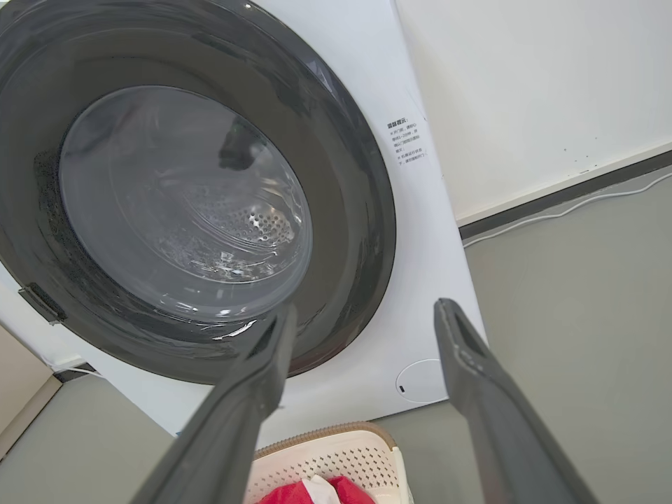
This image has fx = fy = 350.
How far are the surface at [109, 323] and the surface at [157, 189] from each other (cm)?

20 centimeters

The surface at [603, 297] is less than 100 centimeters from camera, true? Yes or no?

yes

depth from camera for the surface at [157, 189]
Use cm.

43 centimeters

